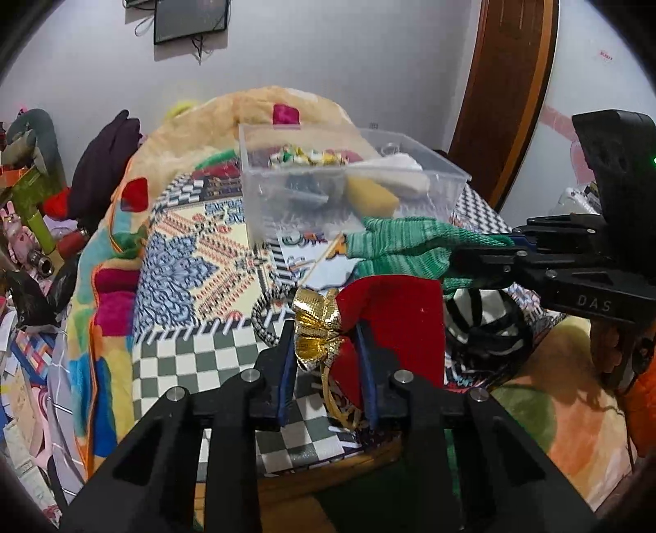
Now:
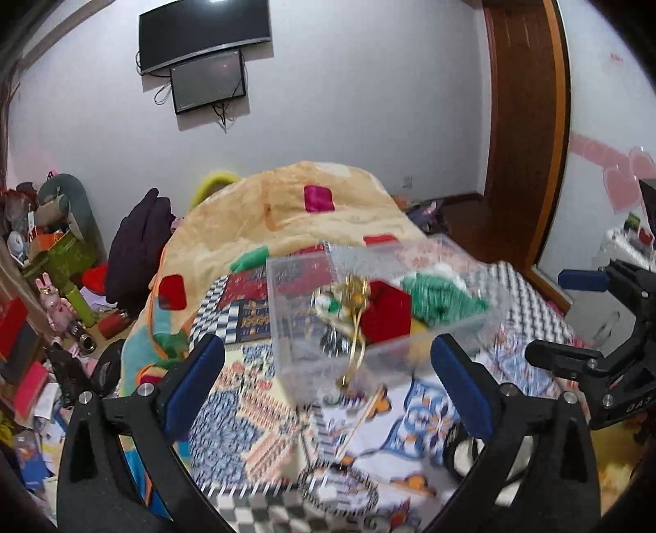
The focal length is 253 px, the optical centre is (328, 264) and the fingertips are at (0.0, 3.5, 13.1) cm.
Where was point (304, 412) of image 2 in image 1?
[263, 249]
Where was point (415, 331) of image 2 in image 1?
[372, 187]
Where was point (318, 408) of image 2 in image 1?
[277, 246]
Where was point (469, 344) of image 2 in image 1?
[424, 209]
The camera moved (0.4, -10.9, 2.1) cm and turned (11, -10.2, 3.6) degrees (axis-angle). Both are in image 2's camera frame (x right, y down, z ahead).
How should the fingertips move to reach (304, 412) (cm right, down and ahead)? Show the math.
In image 1: (263, 249)
Lens distortion: too large to triangulate
Depth ≈ 21.2 cm
Right of the camera ≈ -2.3 cm
Down from the camera ≈ 14.1 cm
From the fingertips = (right, down, depth) − fingertips = (-2.3, 14.1, 21.2) − (0.0, 3.5, 13.1) = (-2.3, 10.6, 8.1) cm
Between the fingers? no
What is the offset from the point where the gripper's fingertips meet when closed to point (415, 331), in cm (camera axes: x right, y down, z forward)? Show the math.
In image 1: (372, 187)
Lens distortion: too large to triangulate
Depth ≈ 25.3 cm
Right of the camera ≈ 9.4 cm
Down from the camera ≈ 7.1 cm
From the fingertips = (right, down, depth) − fingertips = (9.4, 7.1, 25.3) − (0.0, 3.5, 13.1) = (9.4, 3.6, 12.2) cm
Between the fingers? no
